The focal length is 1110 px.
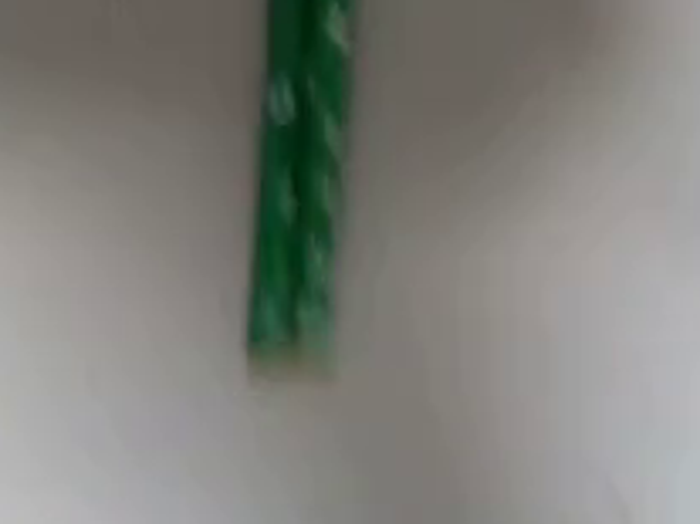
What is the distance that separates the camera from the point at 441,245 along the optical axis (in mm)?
220

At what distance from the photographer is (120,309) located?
0.22m

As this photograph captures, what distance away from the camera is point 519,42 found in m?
0.22

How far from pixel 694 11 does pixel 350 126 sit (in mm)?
67

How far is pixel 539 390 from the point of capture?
0.723 feet

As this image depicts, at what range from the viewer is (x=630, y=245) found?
21.9 cm

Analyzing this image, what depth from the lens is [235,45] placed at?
216 mm

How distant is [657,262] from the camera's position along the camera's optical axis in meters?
0.22

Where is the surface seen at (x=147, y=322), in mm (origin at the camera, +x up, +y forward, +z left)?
(-12, 218, 41)

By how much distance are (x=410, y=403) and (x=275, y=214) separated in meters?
0.05

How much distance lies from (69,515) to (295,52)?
10.2 centimetres

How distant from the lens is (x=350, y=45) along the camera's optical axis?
21.6cm

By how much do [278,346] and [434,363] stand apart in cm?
3.1

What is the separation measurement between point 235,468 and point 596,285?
0.263 ft

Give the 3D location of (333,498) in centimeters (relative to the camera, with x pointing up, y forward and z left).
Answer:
(-4.8, 22.1, 0.4)

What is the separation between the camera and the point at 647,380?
0.720ft

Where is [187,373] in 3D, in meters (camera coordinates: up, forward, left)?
(-0.022, 0.219, 0.033)

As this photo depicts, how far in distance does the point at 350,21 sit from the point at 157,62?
3.8cm
